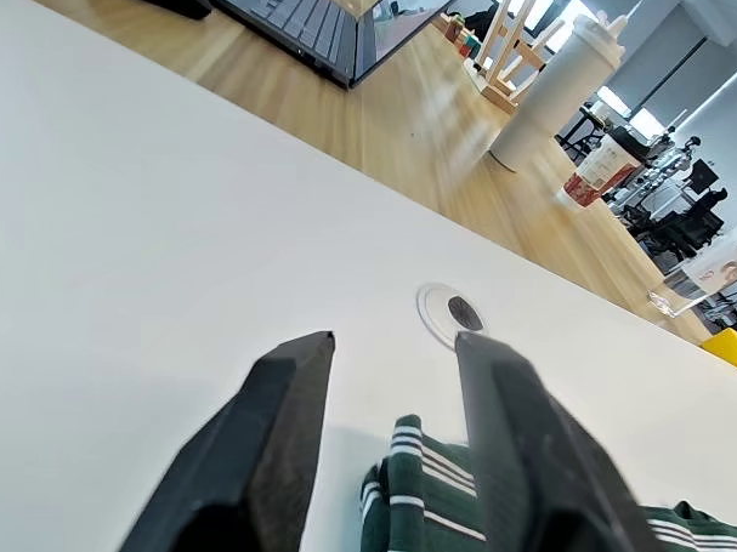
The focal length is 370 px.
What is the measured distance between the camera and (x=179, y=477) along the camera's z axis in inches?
2.30

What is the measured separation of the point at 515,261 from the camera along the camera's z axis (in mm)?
355

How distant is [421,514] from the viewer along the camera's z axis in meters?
0.12

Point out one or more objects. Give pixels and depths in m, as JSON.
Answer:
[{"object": "laptop", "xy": [315, 17], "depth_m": 0.515}, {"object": "tall white bottle", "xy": [550, 79], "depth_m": 0.523}]

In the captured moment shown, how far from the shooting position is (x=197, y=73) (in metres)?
0.30

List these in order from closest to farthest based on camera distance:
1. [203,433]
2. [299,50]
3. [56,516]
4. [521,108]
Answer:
1. [203,433]
2. [56,516]
3. [299,50]
4. [521,108]

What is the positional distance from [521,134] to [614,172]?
0.17 metres

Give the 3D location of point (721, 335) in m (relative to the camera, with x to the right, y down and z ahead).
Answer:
(0.543, 0.091, 0.537)

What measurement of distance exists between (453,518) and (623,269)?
594 millimetres

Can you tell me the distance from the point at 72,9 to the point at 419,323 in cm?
31.7

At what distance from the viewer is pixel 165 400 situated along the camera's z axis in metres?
0.13

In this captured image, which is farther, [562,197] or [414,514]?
[562,197]

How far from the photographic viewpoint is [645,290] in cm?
57.6

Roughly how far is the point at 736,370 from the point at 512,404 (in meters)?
0.70

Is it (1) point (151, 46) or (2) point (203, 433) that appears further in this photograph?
(1) point (151, 46)

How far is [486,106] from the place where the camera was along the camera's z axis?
2.680 ft

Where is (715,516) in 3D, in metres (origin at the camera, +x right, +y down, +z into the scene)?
(0.254, 0.176, 0.242)

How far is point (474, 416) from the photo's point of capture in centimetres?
7.7
